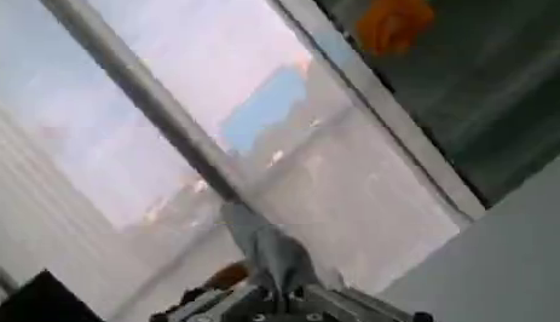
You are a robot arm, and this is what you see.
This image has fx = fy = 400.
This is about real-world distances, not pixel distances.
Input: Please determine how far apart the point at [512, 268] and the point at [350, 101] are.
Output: Close to 4.1 feet.
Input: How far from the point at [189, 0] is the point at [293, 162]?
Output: Somewhere around 2.7 feet.
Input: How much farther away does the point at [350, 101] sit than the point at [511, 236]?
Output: Around 3.8 feet, I think.
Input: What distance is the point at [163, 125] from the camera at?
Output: Maybe 5.9 feet.
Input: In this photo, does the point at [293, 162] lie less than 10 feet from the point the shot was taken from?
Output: Yes.
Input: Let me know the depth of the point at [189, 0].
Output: 5.5 feet, roughly.
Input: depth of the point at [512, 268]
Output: That's 1.7 feet.
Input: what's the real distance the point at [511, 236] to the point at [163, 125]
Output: Roughly 5.0 feet.
